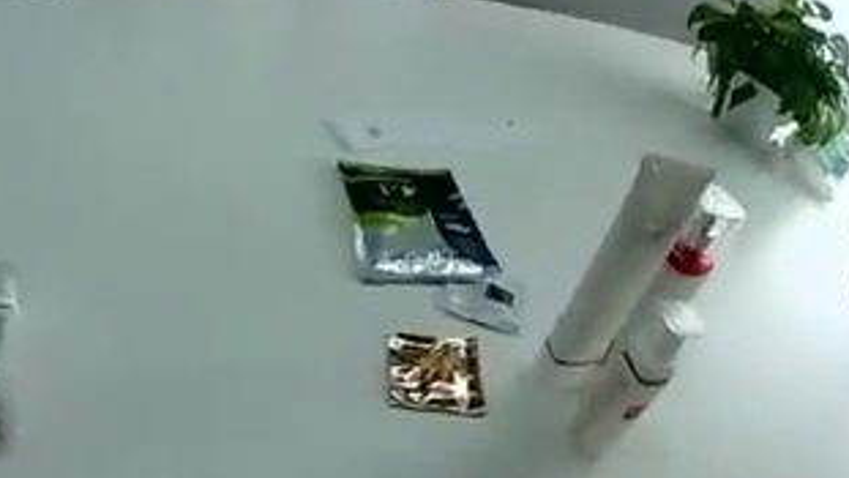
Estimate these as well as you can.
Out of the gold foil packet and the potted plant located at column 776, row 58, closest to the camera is the gold foil packet.
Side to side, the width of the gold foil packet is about 6.2 cm.
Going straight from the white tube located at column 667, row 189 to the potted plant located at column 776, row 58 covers 85.4 cm.
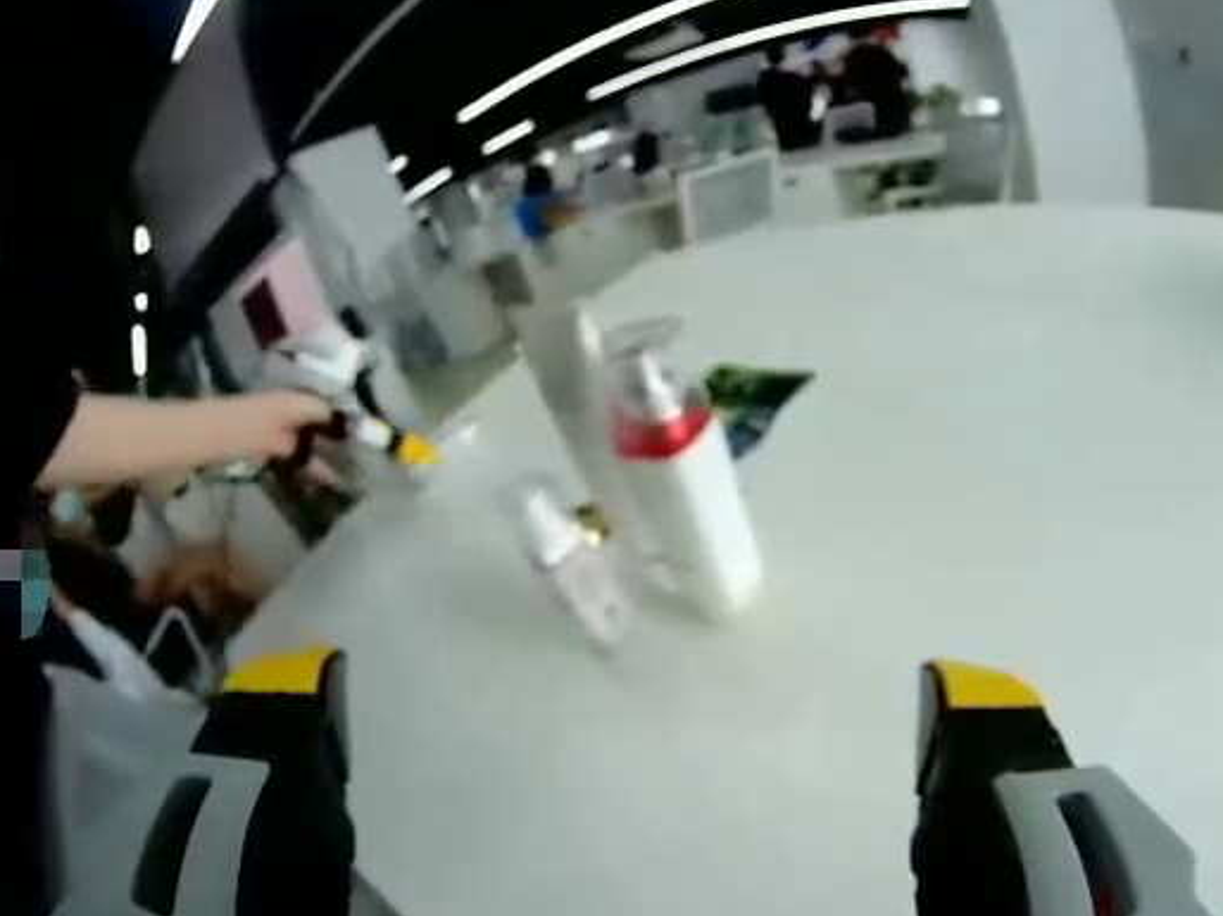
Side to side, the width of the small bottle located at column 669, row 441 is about 4.8 cm.
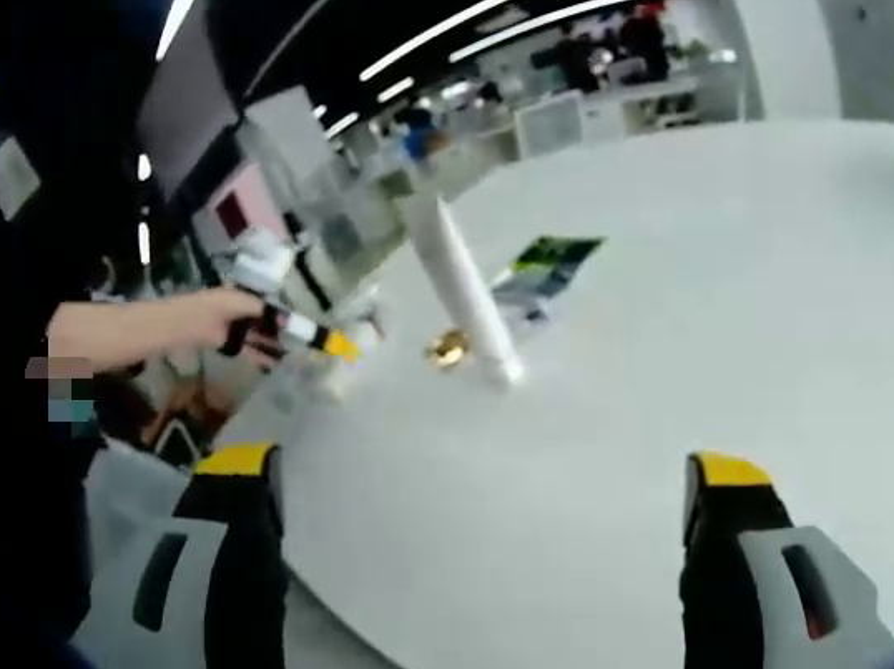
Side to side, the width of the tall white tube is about 3.9 cm.
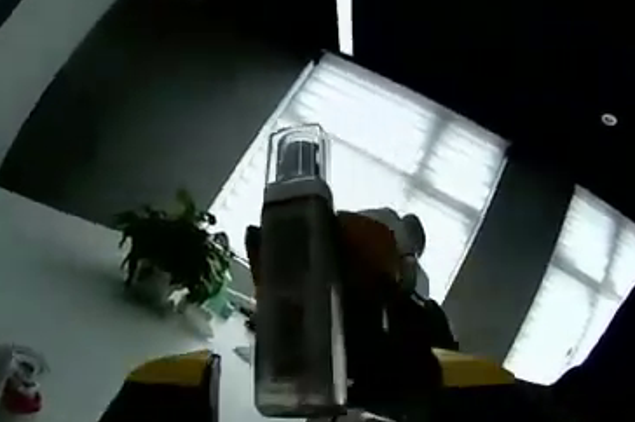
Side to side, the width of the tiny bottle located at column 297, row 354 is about 2.7 cm.
